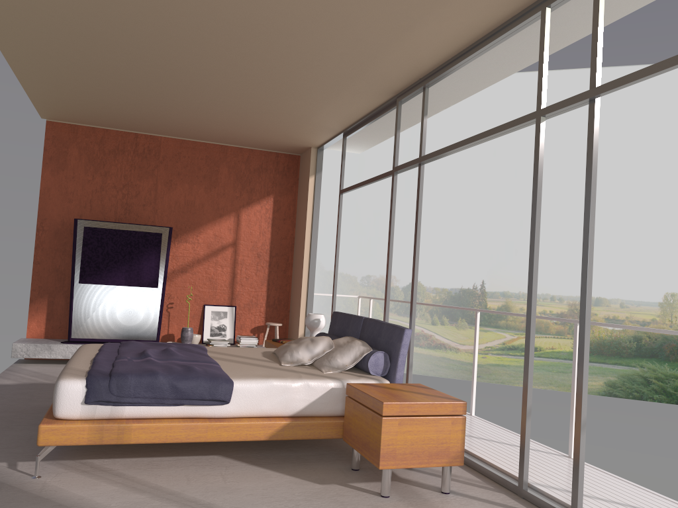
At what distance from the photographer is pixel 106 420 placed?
11.8 feet

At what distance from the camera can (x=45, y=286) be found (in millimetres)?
7705

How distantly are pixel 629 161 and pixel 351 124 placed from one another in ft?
62.1

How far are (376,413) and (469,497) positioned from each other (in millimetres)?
769

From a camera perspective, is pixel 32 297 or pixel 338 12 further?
pixel 32 297

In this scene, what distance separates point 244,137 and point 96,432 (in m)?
5.26

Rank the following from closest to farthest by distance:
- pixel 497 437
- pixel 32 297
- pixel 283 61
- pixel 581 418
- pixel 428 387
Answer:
pixel 581 418 → pixel 428 387 → pixel 497 437 → pixel 283 61 → pixel 32 297

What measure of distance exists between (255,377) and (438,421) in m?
1.26

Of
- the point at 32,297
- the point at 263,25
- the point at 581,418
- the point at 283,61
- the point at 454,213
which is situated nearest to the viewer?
the point at 581,418

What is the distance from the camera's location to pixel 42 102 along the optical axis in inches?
275

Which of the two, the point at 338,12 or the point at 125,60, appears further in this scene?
the point at 125,60

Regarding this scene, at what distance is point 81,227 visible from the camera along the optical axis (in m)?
7.51

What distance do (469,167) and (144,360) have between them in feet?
71.7

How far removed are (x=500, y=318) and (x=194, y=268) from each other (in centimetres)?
1765

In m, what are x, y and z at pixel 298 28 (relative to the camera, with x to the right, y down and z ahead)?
(-0.31, -1.72, 4.47)

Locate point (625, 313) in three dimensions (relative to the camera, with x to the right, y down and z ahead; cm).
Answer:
(1076, 225, 2205)

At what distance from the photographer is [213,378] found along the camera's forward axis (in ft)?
12.5

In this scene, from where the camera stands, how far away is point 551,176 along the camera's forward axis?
23.3 meters

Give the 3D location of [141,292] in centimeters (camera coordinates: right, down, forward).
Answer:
(-258, 50, 767)

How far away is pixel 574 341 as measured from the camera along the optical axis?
4.35m

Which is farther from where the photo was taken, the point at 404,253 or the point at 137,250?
the point at 404,253

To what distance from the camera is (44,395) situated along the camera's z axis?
220 inches

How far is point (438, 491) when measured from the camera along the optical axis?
3613 mm
